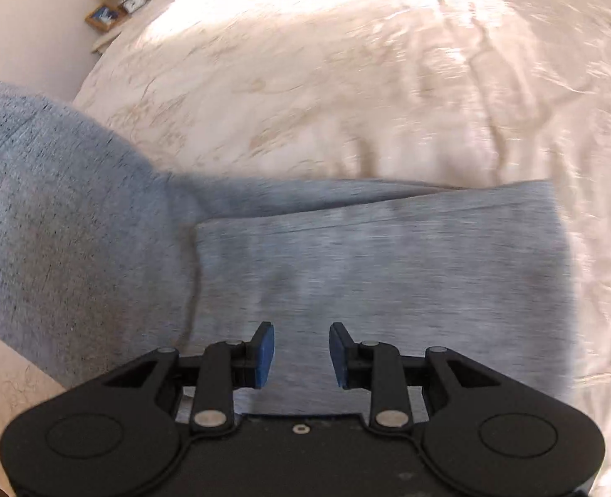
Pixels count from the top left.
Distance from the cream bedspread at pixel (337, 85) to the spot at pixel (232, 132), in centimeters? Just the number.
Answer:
11.2
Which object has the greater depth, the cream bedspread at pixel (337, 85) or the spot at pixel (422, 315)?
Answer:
cream bedspread at pixel (337, 85)
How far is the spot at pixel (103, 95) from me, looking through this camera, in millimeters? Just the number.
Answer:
467
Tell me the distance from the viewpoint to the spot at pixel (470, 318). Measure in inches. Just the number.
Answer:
6.0
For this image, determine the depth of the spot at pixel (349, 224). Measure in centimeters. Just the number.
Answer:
19.9
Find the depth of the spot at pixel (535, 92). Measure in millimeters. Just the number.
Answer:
210
